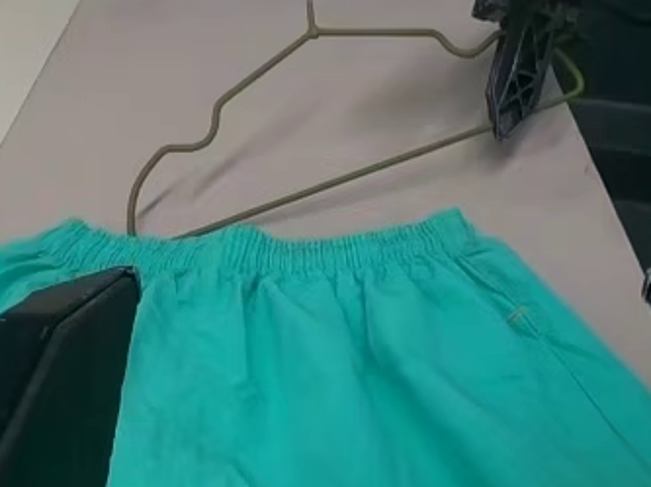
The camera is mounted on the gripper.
**Does the shorts at [358, 446] sit beyond the 19 centimeters mark from the camera?**
Yep

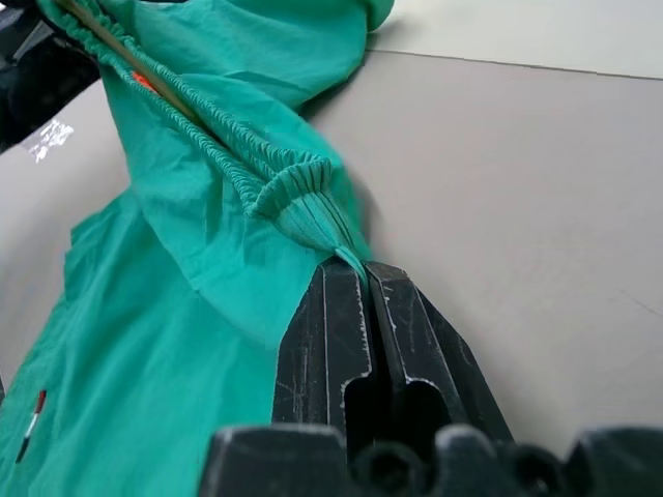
**Does the spot at pixel [143, 331] sit beyond the 37 centimeters mark from the camera?**
Nope

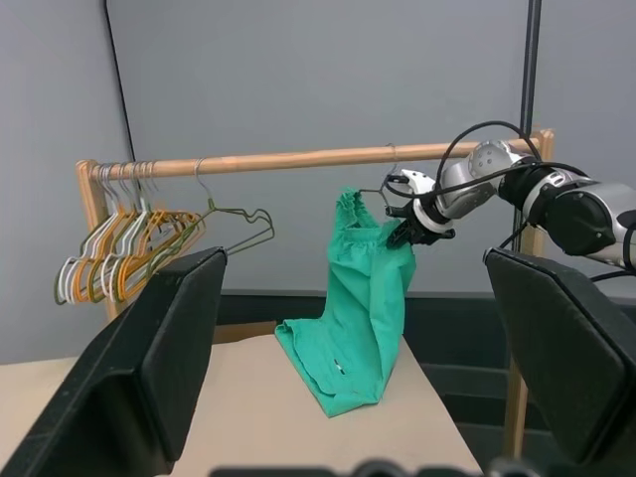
**Does the wooden rail at [298, 160] sit beyond the 100 centimeters mark from the camera?**
Nope

